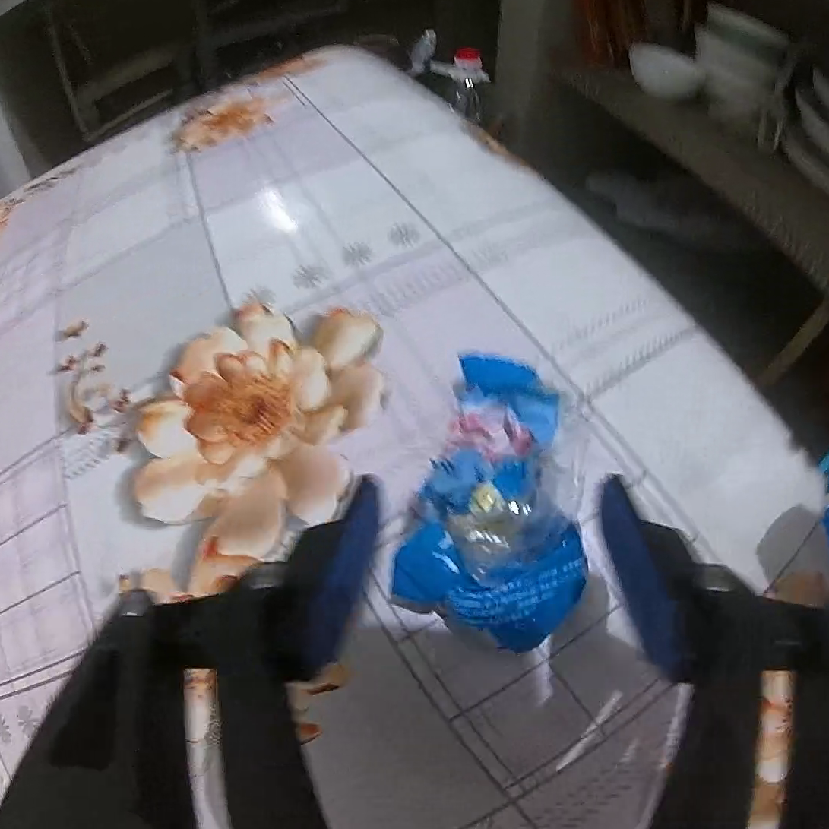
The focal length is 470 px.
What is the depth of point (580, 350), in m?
0.179
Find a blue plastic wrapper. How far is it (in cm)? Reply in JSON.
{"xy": [493, 557], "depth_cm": 10.7}
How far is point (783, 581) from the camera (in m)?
0.130
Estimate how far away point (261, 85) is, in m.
0.313
